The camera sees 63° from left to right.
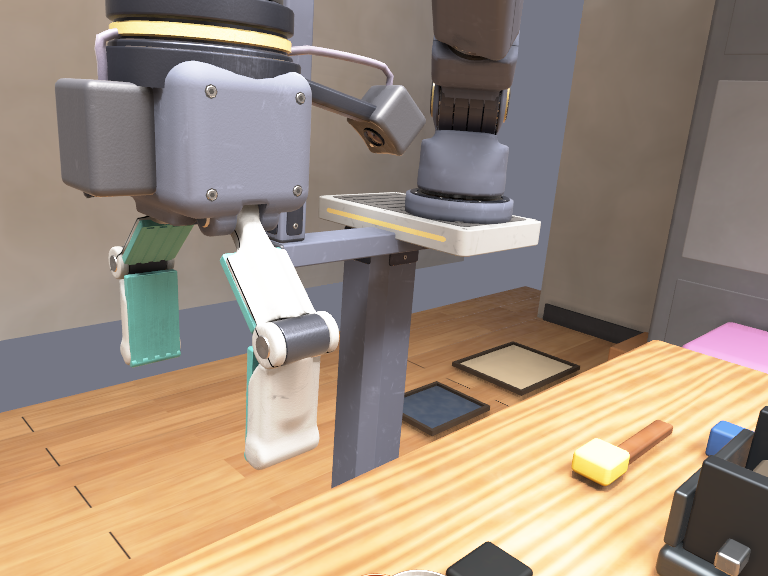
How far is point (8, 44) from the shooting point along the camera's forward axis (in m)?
2.521

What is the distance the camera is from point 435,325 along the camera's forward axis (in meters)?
3.412

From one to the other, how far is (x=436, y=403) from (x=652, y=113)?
1.830 meters

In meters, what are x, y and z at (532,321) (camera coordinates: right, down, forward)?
(0.863, 0.195, 3.608)

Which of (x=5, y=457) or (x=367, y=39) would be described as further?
(x=367, y=39)

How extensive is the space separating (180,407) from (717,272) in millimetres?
1946

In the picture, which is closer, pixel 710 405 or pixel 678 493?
pixel 678 493

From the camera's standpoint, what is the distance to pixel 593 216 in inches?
132.01

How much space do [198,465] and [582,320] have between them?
2.303 metres

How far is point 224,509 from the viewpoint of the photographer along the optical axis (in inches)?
68.71

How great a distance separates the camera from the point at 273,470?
1.948m

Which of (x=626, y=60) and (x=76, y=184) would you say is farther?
(x=626, y=60)

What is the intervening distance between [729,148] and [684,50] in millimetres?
1172

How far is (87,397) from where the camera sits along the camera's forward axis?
2.321 meters

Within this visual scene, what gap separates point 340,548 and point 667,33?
312.1 cm

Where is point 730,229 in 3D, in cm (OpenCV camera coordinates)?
(113.1, -19.1, 202.5)

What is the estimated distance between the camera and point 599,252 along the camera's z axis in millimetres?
3357

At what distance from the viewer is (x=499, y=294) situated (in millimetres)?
4117

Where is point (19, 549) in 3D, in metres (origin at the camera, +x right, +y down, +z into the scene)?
(-0.903, 0.648, 1.537)

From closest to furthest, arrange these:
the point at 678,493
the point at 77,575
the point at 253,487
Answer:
1. the point at 678,493
2. the point at 77,575
3. the point at 253,487

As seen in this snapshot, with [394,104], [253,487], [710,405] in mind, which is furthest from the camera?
[253,487]

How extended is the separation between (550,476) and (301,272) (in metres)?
3.255

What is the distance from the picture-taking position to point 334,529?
592 millimetres
